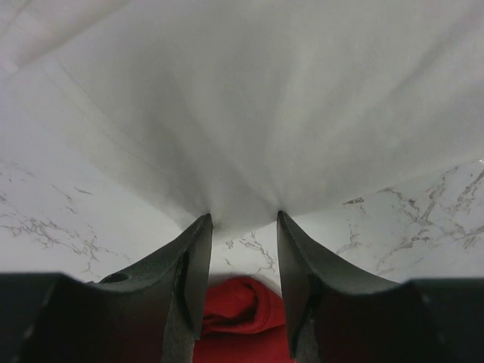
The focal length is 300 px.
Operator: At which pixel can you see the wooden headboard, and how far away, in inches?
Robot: I can't answer that: there isn't a wooden headboard in the photo.
